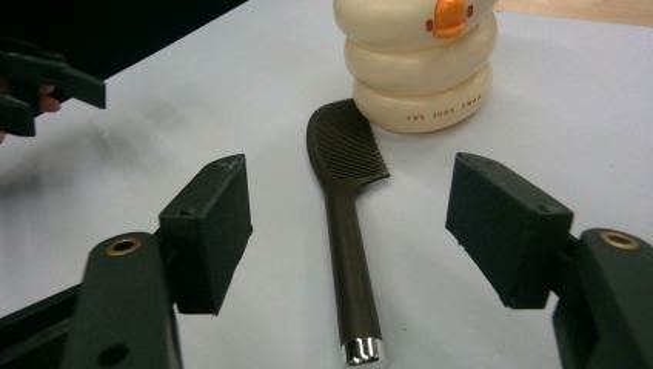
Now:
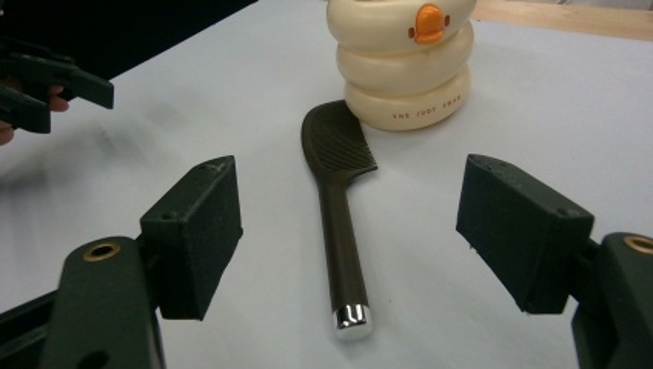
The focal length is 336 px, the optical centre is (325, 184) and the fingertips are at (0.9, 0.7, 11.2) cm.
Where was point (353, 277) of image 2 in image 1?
[364, 306]
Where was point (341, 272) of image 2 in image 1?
[350, 297]
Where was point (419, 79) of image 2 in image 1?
[436, 76]
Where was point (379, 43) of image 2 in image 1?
[392, 38]
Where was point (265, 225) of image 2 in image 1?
[268, 237]
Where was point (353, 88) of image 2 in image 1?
[362, 87]
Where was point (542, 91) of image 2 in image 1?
[571, 88]
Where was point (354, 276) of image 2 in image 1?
[365, 305]
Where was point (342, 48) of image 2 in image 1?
[351, 43]
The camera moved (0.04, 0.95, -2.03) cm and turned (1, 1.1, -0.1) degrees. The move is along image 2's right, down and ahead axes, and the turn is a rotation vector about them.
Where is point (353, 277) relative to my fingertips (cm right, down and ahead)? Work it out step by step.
Same point in image 1: (364, 306)
Lens distortion: small
With the camera's turn undone = (364, 306) rotated by (-1, -1.1, 0.1) degrees = (357, 312)
Parallax in y = 312 − 277 = 35 px
Pixels from centre = 312 − 184 = 128 px
Depth = (focal length × move down − pixels from centre × move ahead) / parallax = (336 × 0.95 − 128 × (-2.03)) / 35 = (319.2 − (-259.84)) / 35 = 579.04 / 35 = 16.5 cm
Right of the camera = (x − centre x) × depth / focal length = (353 − 325) × 16.5 / 336 = 1.4 cm
Down from the camera = (y − centre y) × depth / focal length = (277 − 184) × 16.5 / 336 = 4.6 cm
Offset = (right, down, depth) − fingertips = (1.4, 4.6, 16.5) − (0.9, 0.7, 11.2) = (0.5, 3.9, 5.3) cm
If I closed now, would that point be between the fingertips? no
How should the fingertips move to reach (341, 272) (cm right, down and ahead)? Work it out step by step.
Same point in image 1: (350, 297)
Lens distortion: small
With the camera's turn undone = (350, 297) rotated by (-1, -1.1, 0.1) degrees = (343, 303)
Parallax in y = 303 − 272 = 31 px
Pixels from centre = 303 − 184 = 119 px
Depth = (focal length × move down − pixels from centre × move ahead) / parallax = (336 × 0.95 − 119 × (-2.03)) / 31 = (319.2 − (-241.57)) / 31 = 560.77 / 31 = 18.1 cm
Right of the camera = (x − centre x) × depth / focal length = (341 − 325) × 18.1 / 336 = 0.9 cm
Down from the camera = (y − centre y) × depth / focal length = (272 − 184) × 18.1 / 336 = 4.7 cm
Offset = (right, down, depth) − fingertips = (0.9, 4.7, 18.1) − (0.9, 0.7, 11.2) = (0.0, 4.0, 6.9) cm
If I closed now, would that point be between the fingertips? no
